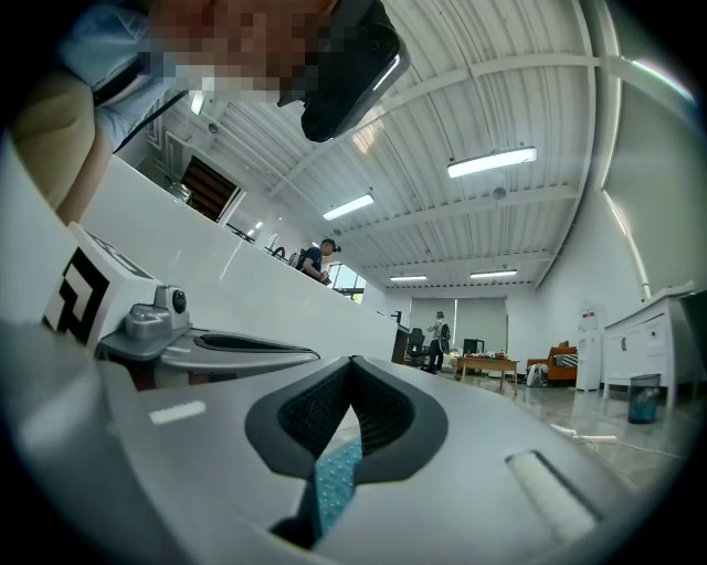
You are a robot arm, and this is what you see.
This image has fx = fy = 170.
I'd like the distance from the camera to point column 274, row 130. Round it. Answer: roughly 207 centimetres
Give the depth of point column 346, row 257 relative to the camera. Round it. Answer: roughly 514 centimetres
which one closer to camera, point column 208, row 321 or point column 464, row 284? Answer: point column 208, row 321
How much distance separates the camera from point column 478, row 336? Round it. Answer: roughly 419 centimetres
